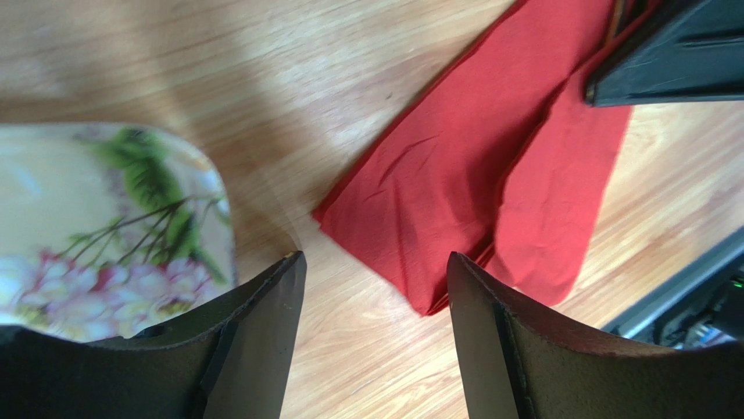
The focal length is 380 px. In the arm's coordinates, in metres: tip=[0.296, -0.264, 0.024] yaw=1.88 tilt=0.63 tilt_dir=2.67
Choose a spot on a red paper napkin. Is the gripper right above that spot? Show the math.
Red paper napkin: pixel (476, 181)
Going straight down, the gripper lands at: (360, 244)
Offset right in the picture ≈ 0.059 m
Offset up in the picture ≈ 0.020 m
Picture right, in the arm's axes = (cos(yaw), sin(yaw)) = (cos(1.88), sin(1.88)) = (-0.304, 0.953)
Picture up, in the arm's axes = (-sin(yaw), cos(yaw)) = (-0.953, -0.304)
Move = offset right × picture right + offset up × picture up = 0.059 × (-0.304, 0.953) + 0.020 × (-0.953, -0.304) = (-0.037, 0.050) m
Target = tip + move = (0.296, -0.264) + (-0.037, 0.050) = (0.259, -0.214) m
Length of the move = √((-0.037)² + 0.050²) = 0.062 m
Lined up (within 0.02 m)? 0.062 ≥ 0.02, so no
